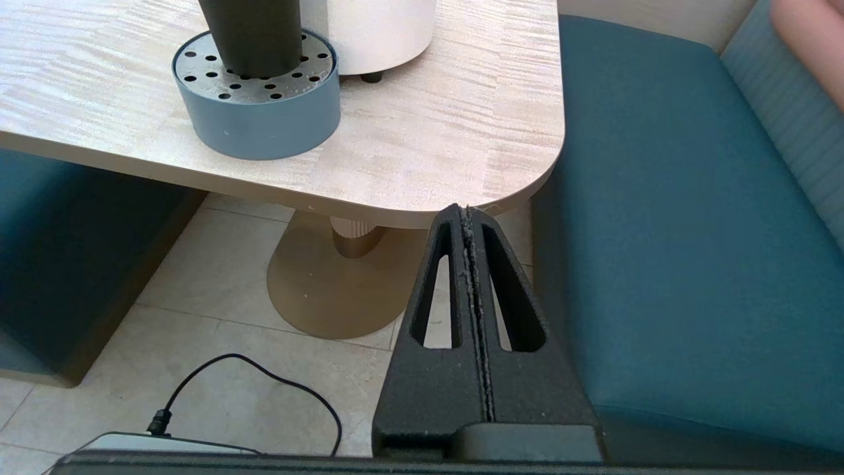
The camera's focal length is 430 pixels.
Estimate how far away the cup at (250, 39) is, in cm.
29.3
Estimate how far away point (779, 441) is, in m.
0.554
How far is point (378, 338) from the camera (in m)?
1.031
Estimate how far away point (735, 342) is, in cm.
61.8
